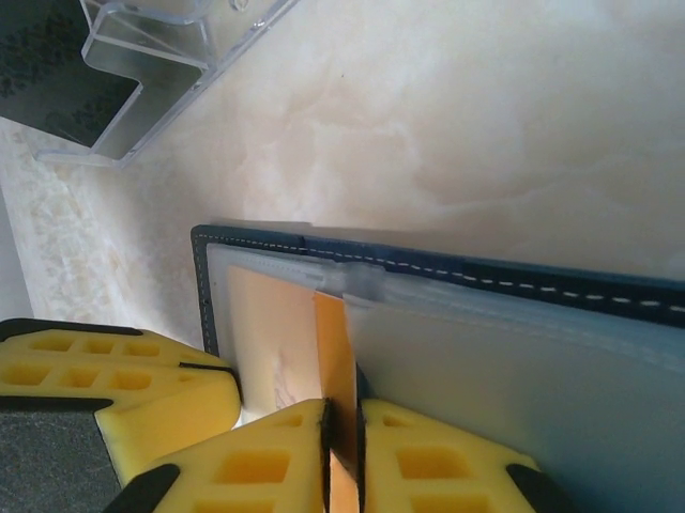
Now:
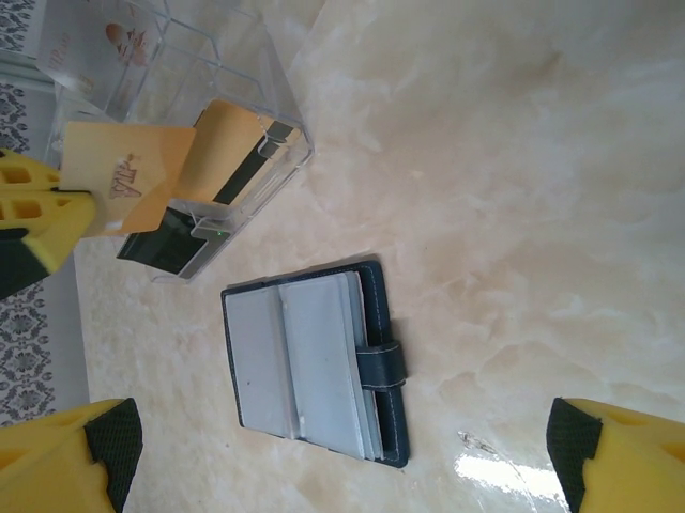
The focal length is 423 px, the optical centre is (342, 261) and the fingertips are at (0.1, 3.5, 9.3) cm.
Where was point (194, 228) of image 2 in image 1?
[88, 40]
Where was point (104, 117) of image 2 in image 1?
out of view
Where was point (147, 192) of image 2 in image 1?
out of view
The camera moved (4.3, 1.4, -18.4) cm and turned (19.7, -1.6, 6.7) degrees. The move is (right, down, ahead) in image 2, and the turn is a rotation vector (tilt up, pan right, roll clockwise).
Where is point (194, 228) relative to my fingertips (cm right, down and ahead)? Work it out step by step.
Match in image 1: (88, 40)
Lens distortion: small
With the camera's turn undone = (88, 40) rotated by (-19.7, 1.6, -6.7) degrees = (113, 230)
Disparity in x = 113 − 194 = -81 px
Pixels from centre = 113 − 342 = -229 px
Depth = (focal length × move right − pixels from centre × move ahead) / disparity = (423 × 4.3 − (-229) × (-18.4)) / (-81) = (1818.9 − 4213.6) / (-81) = -2394.7 / (-81) = 29.6 cm
Right of the camera = (x − centre x) × depth / focal length = (194 − 342) × 29.6 / 423 = -10.4 cm
Down from the camera = (y − centre y) × depth / focal length = (228 − 261) × 29.6 / 423 = -2.3 cm
From the fingertips = (right, down, depth) − fingertips = (-10.4, -2.3, 29.6) − (0.1, 3.5, 9.3) = (-10.5, -5.8, 20.3) cm
Between the fingers? no
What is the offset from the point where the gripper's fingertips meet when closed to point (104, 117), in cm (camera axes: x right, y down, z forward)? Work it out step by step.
Match in image 1: out of view, so can't triangulate
Depth by eye ≈ 26.8 cm
Right of the camera ≈ -15.3 cm
Down from the camera ≈ -9.3 cm
From the fingertips = (right, down, depth) − fingertips = (-15.3, -9.3, 26.8) − (0.1, 3.5, 9.3) = (-15.4, -12.8, 17.5) cm
Between the fingers? no
